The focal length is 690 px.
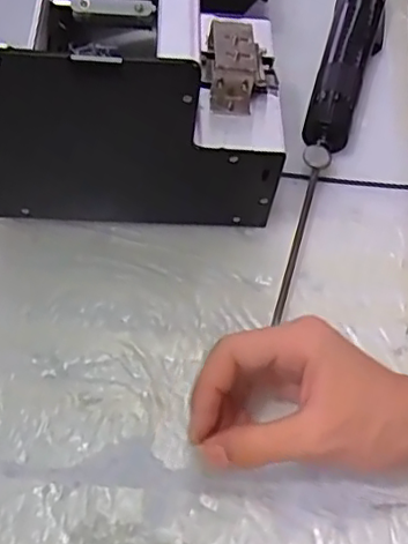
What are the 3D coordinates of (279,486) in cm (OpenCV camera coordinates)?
(3.9, 11.2, 37.4)

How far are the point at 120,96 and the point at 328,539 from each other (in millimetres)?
249

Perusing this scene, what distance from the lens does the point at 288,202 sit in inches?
18.54

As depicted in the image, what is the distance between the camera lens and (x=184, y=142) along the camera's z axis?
0.387 meters

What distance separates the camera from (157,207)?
1.442 feet

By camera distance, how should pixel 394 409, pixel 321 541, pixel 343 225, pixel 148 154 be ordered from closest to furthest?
pixel 394 409 < pixel 321 541 < pixel 148 154 < pixel 343 225

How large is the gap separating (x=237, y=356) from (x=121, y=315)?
0.335ft

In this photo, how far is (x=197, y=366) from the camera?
0.406 metres

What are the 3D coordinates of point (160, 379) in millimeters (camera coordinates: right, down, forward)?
(-25, 60, 399)

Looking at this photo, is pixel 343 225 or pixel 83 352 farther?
pixel 343 225

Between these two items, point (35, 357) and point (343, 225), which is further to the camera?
point (343, 225)

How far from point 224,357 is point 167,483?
0.080 meters

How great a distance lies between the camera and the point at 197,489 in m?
0.370

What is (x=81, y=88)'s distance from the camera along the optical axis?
34.6 centimetres

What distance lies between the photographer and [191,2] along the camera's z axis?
0.360 meters

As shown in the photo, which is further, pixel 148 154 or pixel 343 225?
pixel 343 225

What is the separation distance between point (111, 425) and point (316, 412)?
118mm

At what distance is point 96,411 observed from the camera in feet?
1.269

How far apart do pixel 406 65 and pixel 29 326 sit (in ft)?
1.204

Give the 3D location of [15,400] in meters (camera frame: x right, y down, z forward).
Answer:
(-0.103, 0.069, 0.387)

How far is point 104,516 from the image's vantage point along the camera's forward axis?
1.182 feet

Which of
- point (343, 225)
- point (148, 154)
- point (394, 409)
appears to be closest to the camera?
point (394, 409)

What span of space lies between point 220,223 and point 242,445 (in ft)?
0.540
